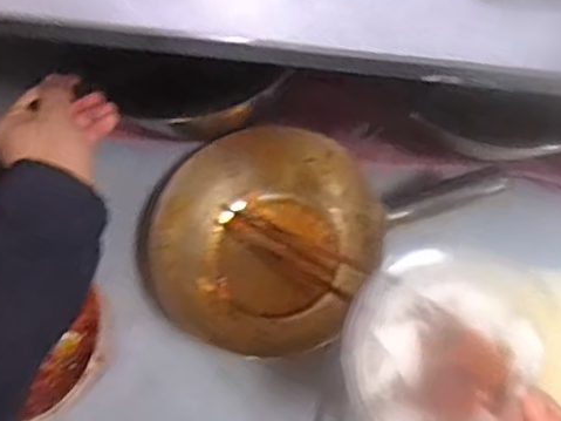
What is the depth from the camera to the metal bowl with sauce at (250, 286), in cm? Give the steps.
Edges: (145, 241), (382, 240)
Physical span across the view ≈ 24.2 cm
Apparent span = √((382 - 145)² + (241 - 240)²) = 237 px
Focal length ≈ 680 px
Distance = focal length × physical span / apparent span = 680 × 24.2 / 237 = 69.4 cm
